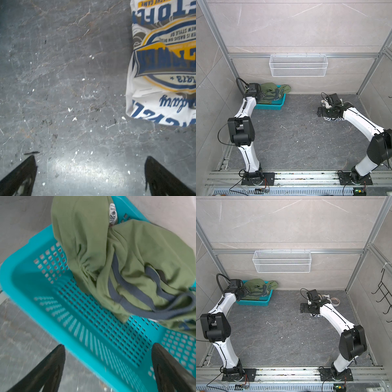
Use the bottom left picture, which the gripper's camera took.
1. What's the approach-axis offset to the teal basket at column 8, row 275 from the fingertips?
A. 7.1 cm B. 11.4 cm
A
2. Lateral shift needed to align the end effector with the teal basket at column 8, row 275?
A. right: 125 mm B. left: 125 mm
B
